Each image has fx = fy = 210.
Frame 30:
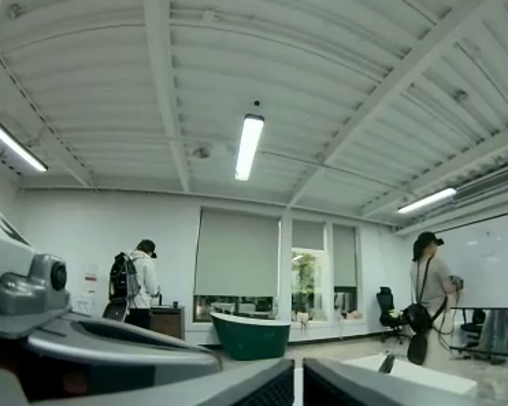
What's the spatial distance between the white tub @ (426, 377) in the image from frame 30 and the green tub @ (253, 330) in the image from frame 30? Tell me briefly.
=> My estimate is 2.30 metres.
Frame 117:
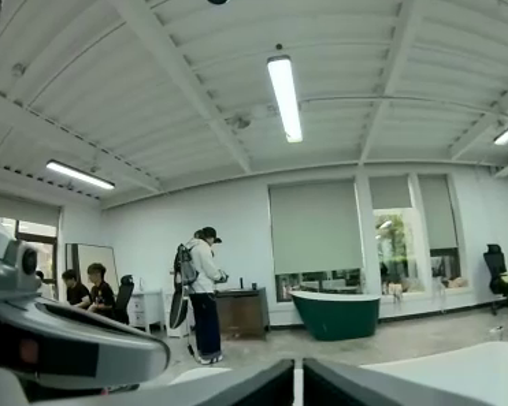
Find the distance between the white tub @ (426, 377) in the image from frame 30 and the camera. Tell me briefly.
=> Maybe 0.62 metres.
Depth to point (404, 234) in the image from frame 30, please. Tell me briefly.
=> Depth: 4.16 metres.
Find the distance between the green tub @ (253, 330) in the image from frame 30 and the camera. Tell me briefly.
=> Approximately 2.52 metres.
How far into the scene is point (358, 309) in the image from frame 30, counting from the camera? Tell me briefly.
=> Point (358, 309) in the image from frame 30 sits about 3.58 metres away.
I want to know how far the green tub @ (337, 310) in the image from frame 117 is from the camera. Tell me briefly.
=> Around 2.12 metres.
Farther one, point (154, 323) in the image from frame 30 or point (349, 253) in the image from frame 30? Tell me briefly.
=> Probably point (349, 253) in the image from frame 30.
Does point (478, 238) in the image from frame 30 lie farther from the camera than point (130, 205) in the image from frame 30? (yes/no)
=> No.
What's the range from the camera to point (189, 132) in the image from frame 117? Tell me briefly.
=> Looks like 2.84 metres.
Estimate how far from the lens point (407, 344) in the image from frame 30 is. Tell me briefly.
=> Close to 2.43 metres.
